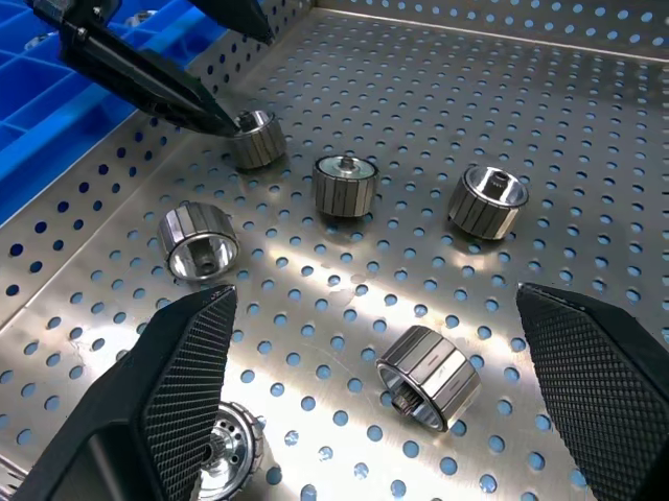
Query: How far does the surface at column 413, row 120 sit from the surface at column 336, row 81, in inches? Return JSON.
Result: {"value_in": 3.1}
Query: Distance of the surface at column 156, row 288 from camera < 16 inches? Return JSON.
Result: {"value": true}
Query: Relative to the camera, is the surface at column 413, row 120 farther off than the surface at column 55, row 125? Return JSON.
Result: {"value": true}
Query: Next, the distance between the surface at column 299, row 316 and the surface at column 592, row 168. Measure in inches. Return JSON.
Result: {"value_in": 8.6}
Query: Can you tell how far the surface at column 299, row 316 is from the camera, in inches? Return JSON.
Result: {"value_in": 8.5}
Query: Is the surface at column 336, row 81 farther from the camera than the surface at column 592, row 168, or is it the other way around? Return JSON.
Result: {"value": "surface at column 336, row 81"}
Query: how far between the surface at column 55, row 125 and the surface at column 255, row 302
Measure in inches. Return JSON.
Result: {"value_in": 5.6}
